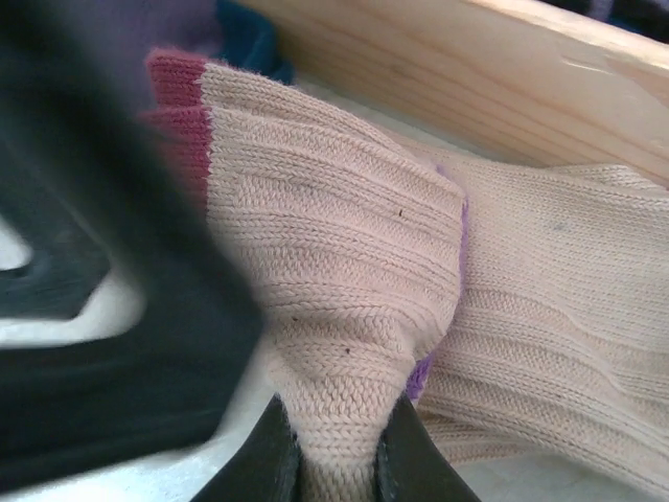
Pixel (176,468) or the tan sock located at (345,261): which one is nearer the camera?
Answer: the tan sock located at (345,261)
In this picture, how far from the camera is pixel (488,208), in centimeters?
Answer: 11.7 centimeters
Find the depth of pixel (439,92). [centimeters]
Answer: 12.1 centimeters
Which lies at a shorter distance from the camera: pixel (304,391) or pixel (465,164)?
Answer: pixel (304,391)
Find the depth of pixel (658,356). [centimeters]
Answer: 10.2 centimeters
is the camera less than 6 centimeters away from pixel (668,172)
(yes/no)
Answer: no
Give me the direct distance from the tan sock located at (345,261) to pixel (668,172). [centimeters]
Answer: 8.8 centimeters
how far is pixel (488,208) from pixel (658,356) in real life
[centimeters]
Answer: 5.5 centimeters
